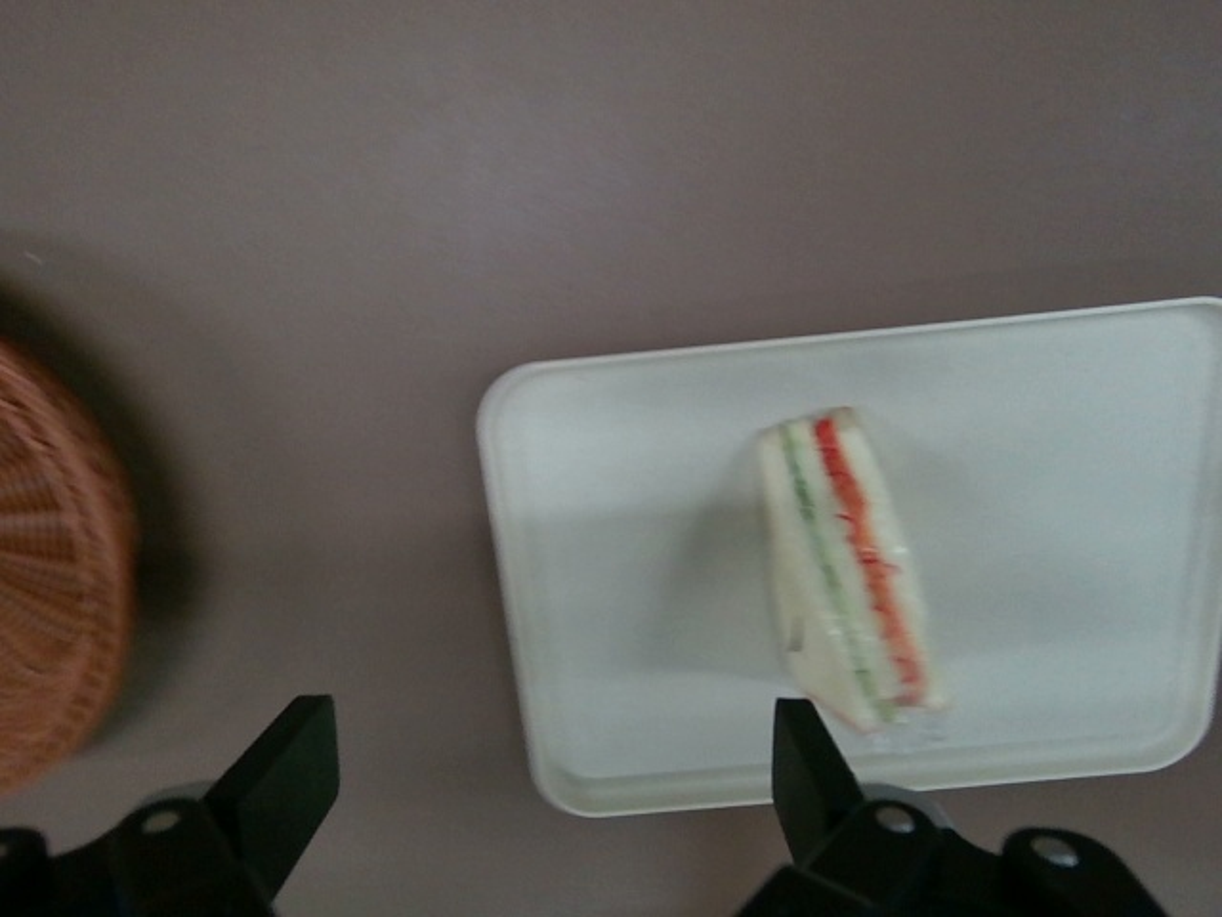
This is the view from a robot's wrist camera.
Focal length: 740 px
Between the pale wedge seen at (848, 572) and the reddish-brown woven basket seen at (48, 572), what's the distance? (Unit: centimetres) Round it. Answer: 40 cm
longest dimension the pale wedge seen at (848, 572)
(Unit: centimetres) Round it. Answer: 14 cm
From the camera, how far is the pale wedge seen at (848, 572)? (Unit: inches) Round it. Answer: 13 in
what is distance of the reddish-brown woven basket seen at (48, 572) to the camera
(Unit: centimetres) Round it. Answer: 38 cm
